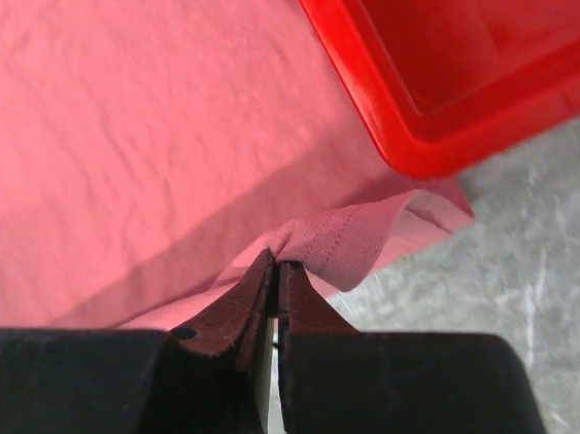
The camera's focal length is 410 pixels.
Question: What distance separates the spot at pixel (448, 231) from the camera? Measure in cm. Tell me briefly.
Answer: From the lens, the spot at pixel (448, 231) is about 22.3 centimetres away.

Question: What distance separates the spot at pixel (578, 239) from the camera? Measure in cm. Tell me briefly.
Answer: From the lens, the spot at pixel (578, 239) is about 21.1 centimetres away.

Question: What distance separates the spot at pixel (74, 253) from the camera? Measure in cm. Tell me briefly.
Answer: From the lens, the spot at pixel (74, 253) is about 29.6 centimetres away.

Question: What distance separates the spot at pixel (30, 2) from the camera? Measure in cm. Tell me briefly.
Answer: From the lens, the spot at pixel (30, 2) is about 25.4 centimetres away.

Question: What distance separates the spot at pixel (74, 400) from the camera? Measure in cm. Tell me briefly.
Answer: From the lens, the spot at pixel (74, 400) is about 3.1 centimetres away.

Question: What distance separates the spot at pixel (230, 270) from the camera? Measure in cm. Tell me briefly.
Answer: From the lens, the spot at pixel (230, 270) is about 25.6 centimetres away.

